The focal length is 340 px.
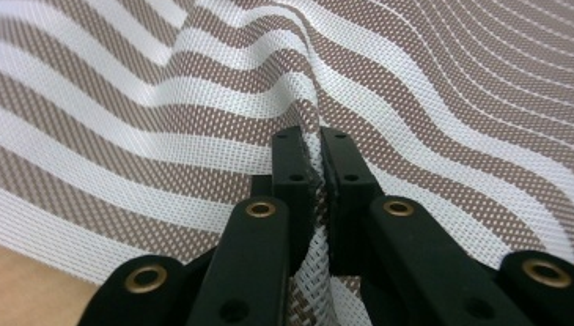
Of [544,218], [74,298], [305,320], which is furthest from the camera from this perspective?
[544,218]

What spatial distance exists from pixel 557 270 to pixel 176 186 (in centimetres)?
11.9

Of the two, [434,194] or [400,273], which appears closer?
[400,273]

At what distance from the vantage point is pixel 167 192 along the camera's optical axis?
134 mm

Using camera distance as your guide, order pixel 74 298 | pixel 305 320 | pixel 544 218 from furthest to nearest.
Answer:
pixel 544 218
pixel 74 298
pixel 305 320

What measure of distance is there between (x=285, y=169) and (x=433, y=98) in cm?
11.6

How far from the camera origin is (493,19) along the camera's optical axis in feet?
0.683

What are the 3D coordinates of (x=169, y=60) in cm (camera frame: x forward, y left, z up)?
(16.8, 5.8, 5.0)

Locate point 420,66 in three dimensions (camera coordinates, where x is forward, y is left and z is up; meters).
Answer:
(0.174, -0.068, 0.049)

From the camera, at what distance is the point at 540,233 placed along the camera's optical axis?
0.132 metres

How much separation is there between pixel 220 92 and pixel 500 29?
0.574ft

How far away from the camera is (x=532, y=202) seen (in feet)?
0.462

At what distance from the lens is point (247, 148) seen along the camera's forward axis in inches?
5.27

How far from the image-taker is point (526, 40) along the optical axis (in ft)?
0.667

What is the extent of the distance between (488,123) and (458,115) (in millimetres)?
16

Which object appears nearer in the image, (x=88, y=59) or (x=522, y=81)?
(x=88, y=59)

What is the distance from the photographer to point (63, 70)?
5.55 inches

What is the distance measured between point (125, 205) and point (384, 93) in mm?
124

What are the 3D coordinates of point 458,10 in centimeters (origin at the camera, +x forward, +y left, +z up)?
(20.7, -10.4, 9.2)

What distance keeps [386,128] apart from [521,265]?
0.337 ft

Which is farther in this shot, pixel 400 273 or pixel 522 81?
pixel 522 81

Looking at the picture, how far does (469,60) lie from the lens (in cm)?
19.1

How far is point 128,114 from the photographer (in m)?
0.153
